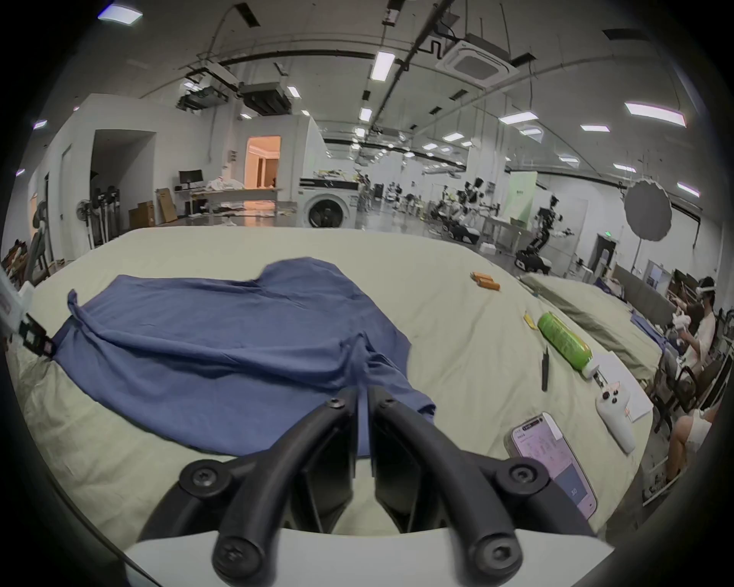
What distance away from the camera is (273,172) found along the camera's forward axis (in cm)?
609.3

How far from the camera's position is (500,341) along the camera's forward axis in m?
0.342

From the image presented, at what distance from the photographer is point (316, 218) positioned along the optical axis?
2097 mm

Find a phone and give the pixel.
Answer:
(552, 456)

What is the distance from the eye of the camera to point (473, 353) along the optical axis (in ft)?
1.011

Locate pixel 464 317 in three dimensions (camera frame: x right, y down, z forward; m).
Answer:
(0.195, 0.045, 0.405)

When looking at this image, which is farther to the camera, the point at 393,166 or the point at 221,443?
the point at 393,166

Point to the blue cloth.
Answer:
[364, 401]

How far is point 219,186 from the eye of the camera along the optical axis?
172.4 centimetres

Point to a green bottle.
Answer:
(563,342)

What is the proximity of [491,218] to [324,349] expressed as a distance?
5382 millimetres

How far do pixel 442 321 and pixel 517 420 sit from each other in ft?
0.721

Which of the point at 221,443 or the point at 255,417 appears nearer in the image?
the point at 221,443

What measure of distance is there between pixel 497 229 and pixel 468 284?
6.099 meters

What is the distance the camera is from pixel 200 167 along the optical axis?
4510 mm

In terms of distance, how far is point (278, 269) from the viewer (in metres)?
0.416

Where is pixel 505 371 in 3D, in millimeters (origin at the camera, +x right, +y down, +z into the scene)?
(210, 117, 274)

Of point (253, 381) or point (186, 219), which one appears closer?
point (253, 381)

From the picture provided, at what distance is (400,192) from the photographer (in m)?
7.154

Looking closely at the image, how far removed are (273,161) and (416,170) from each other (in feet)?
16.420

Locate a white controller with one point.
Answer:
[613,409]

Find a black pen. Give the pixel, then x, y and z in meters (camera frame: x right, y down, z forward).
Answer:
[545,368], at (0.305, 0.127, 0.276)
